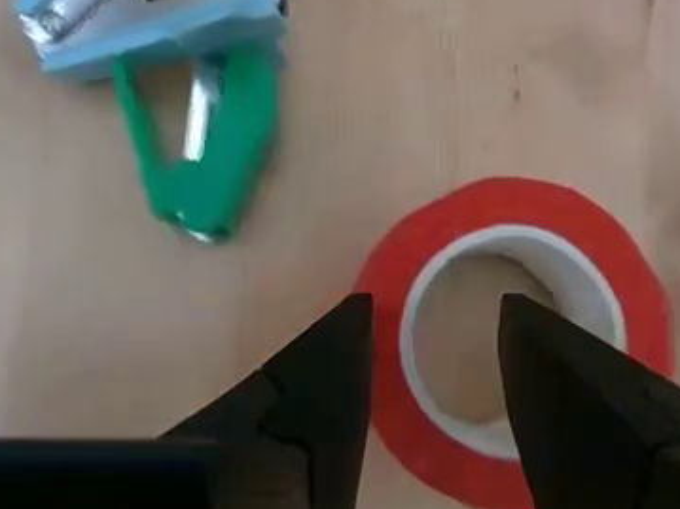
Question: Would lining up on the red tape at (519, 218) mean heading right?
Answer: yes

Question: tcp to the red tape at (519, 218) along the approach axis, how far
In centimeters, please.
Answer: approx. 2.4cm

